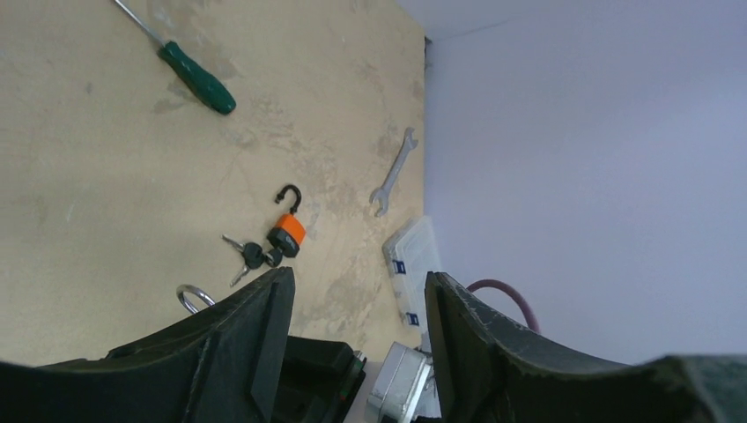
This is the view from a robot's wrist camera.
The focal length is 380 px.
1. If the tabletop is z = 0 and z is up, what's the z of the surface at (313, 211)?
Its height is 0.0 cm.
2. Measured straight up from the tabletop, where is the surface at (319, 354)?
It's 20.2 cm up.
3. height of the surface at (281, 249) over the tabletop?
It's 1.6 cm up.
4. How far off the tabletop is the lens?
It's 38.6 cm up.
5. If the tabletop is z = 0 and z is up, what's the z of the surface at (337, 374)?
It's 21.8 cm up.
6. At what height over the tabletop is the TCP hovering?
The drop is 29.7 cm.
